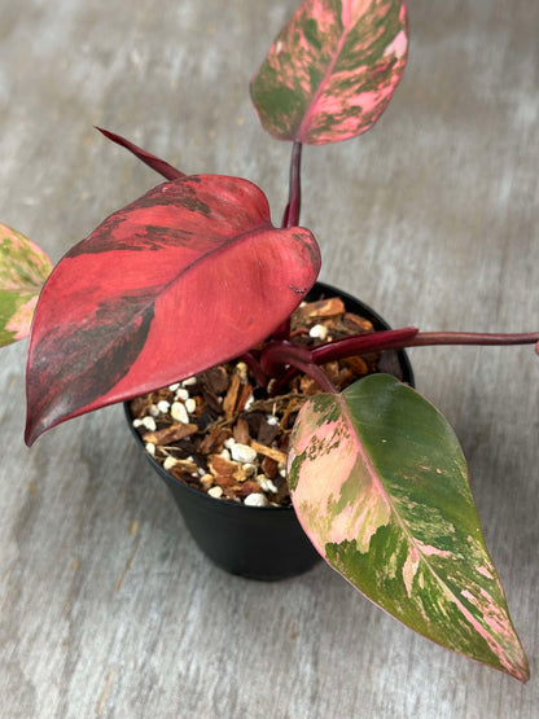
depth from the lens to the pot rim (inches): 17.7
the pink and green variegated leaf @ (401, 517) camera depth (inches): 15.3
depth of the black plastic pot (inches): 18.5
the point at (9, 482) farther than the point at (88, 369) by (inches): 8.5
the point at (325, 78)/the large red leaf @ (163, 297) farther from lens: point at (325, 78)
